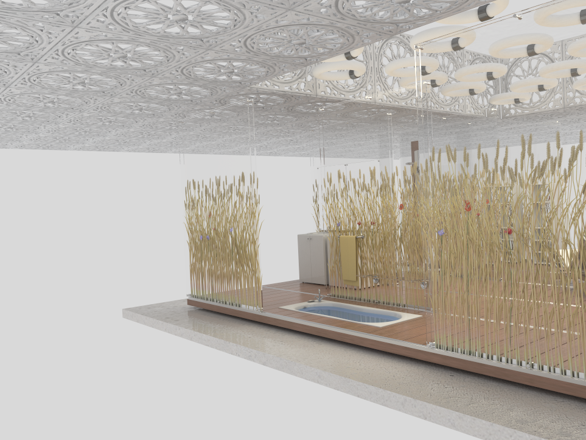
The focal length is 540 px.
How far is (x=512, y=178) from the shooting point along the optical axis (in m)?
4.00

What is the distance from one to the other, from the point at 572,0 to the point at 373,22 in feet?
4.99

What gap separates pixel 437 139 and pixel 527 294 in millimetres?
1413

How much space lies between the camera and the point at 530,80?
12.6 feet

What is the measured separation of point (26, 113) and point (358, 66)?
15.8 feet

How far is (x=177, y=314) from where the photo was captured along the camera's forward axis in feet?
24.9

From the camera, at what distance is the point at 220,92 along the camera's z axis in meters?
6.98

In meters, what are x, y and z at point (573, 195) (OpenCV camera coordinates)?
(1.90, -0.17, 3.67)

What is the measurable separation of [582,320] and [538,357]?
0.44m

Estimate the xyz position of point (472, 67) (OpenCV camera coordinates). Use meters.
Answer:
(1.40, -1.19, 4.20)

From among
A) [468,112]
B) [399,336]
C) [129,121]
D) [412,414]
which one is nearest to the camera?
[412,414]

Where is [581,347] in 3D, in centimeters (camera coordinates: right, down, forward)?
(196, 86, 369)

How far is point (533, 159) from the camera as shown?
12.7 feet

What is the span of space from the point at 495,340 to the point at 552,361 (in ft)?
1.46

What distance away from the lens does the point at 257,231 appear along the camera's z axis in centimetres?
665

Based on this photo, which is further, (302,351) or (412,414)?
(302,351)

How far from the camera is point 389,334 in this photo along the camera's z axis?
206 inches

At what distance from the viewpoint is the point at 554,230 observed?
12.4 feet

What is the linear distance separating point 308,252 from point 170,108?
3.10 m

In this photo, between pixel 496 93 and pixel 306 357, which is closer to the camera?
pixel 496 93

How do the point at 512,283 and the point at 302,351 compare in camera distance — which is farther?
the point at 302,351

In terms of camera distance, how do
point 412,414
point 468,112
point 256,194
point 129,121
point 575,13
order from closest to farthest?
1. point 575,13
2. point 412,414
3. point 468,112
4. point 256,194
5. point 129,121

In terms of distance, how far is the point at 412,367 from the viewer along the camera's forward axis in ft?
15.5
